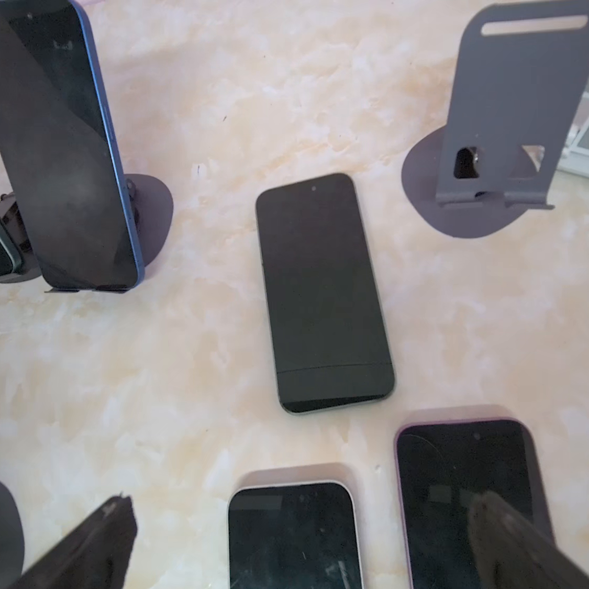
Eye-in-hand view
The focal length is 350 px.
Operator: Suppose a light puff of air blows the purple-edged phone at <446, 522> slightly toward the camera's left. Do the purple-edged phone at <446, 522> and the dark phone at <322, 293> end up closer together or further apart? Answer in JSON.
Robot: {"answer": "closer together"}
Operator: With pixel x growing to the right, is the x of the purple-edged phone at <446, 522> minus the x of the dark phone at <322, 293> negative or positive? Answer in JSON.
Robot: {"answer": "positive"}
